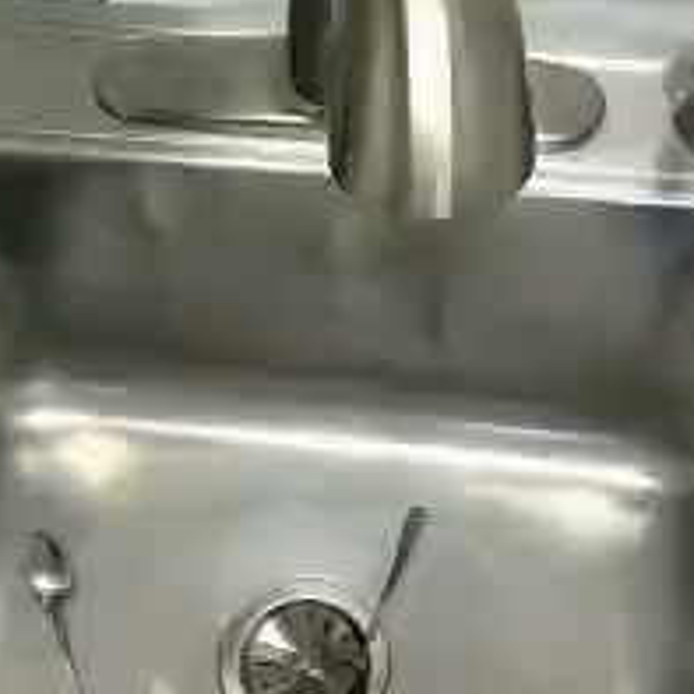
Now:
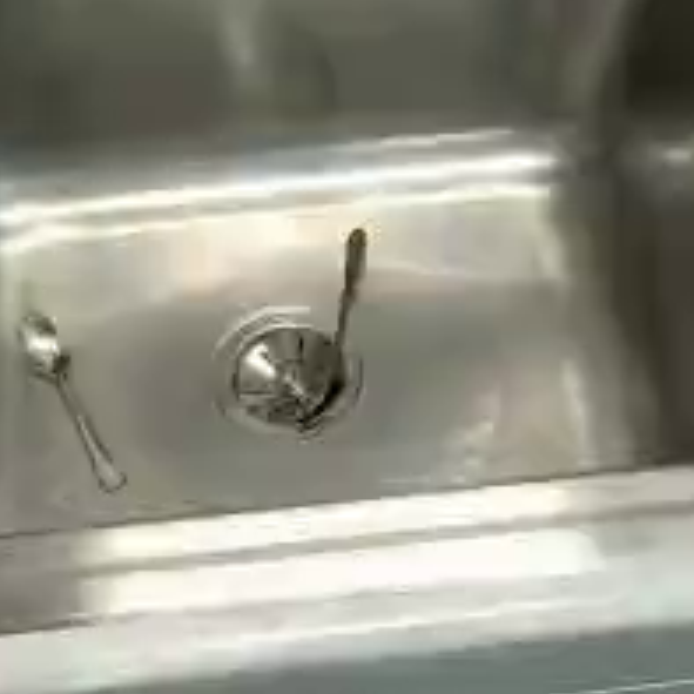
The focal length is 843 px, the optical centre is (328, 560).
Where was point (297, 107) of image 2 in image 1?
[391, 372]
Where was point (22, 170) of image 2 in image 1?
[68, 372]
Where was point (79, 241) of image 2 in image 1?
[115, 456]
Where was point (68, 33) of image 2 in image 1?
[132, 269]
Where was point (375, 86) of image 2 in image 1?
[471, 367]
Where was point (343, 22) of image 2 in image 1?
[446, 309]
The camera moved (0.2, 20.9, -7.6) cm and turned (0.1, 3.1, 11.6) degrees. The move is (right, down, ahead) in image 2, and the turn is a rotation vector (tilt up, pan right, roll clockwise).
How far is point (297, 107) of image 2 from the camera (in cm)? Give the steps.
In image 1: (391, 372)
Lens distortion: small
Corrected for the turn = (391, 372) rotated by (-0.1, -3.1, -11.6) degrees = (307, 370)
Shift in y = 370 - 107 = 263 px
Pixels from centre = 370 - 560 = -190 px
Depth = (focal length * move down - pixels from centre * move ahead) / shift = (843 * 20.9 - (-190) * (-7.6)) / 263 = (17618.7 - 1444) / 263 = 16174.7 / 263 = 61.5 cm
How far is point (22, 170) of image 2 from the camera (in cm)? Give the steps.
In image 1: (68, 372)
Lens distortion: small
Corrected for the turn = (68, 372) rotated by (-0.1, -3.1, -11.6) degrees = (-16, 432)
Shift in y = 432 - 170 = 262 px
Pixels from centre = 432 - 560 = -128 px
Depth = (focal length * move down - pixels from centre * move ahead) / shift = (843 * 20.9 - (-128) * (-7.6)) / 262 = (17618.7 - 972.8) / 262 = 16645.9 / 262 = 63.5 cm
